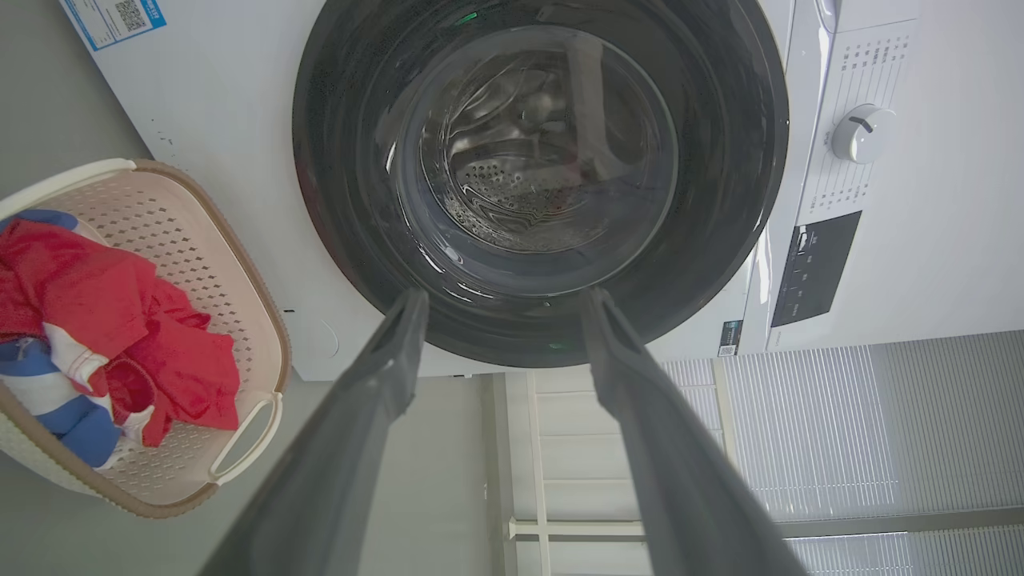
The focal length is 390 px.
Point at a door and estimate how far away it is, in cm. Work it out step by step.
Location: (335, 159)
Endpoints: (300, 184), (778, 184)
Size in the image = 778 - 300 = 478 px
Physical size ≈ 50.4 cm
Distance = focal length * physical size / size in the image = 390 * 50.4 / 478 = 41.1 cm
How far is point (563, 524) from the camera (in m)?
1.693
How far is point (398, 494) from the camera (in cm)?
101.3
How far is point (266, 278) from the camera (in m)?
0.556
